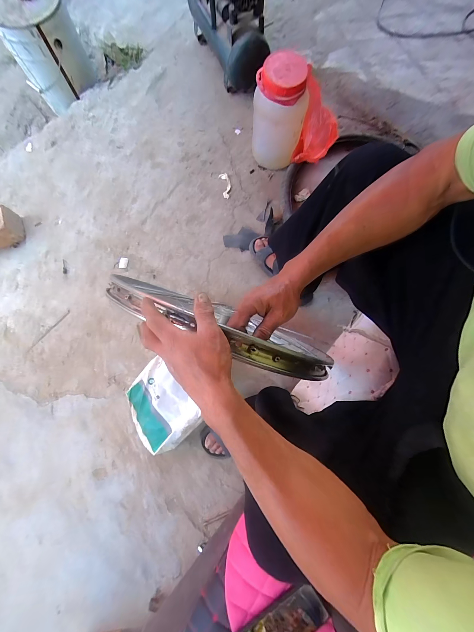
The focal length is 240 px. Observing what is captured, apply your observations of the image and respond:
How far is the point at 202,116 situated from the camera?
1048 millimetres

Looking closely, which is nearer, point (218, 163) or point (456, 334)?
point (456, 334)

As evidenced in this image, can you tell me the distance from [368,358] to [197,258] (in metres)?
0.627

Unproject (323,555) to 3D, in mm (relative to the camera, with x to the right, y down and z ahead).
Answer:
(81, 223, 226)

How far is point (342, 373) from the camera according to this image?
1.829 feet

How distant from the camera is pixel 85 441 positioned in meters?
0.780

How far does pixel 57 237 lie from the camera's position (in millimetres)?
904

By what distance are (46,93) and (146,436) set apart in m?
1.502

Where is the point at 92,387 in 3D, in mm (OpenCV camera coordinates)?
(-478, 236, 802)

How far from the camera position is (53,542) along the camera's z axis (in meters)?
0.728

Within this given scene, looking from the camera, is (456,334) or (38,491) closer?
(456,334)

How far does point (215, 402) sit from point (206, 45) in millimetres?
1500

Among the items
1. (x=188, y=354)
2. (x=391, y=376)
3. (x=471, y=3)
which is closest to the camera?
(x=188, y=354)

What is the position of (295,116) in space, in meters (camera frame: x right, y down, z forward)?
(0.181, -0.614, 0.746)

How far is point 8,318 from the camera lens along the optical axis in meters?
0.857

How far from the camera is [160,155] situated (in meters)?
0.991

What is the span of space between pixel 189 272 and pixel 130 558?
914mm

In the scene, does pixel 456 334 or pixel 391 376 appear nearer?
pixel 456 334

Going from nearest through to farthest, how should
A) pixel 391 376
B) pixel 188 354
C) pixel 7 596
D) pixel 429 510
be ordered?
pixel 188 354
pixel 429 510
pixel 391 376
pixel 7 596

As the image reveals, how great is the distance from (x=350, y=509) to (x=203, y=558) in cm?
56.6

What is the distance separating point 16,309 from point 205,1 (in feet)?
4.234

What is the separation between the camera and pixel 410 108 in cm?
89.1

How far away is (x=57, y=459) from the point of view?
30.53 inches
